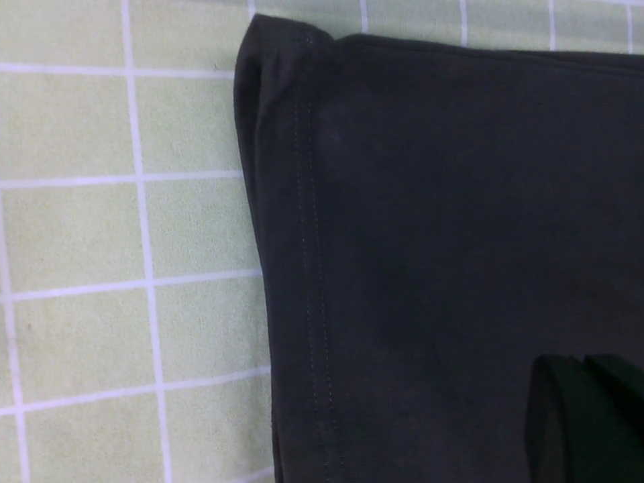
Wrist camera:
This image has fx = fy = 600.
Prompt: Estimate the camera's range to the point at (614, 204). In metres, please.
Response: Its depth is about 0.296 metres.

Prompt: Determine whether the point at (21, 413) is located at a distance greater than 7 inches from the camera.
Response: Yes

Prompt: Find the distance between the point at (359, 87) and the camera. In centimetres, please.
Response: Roughly 25.7 centimetres from the viewpoint.

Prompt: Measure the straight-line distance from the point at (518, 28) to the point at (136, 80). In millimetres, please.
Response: Close to 177 millimetres.

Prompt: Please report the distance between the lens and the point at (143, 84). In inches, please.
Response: Around 9.2 inches.

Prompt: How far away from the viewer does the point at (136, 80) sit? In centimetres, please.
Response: 23.4 centimetres or so.

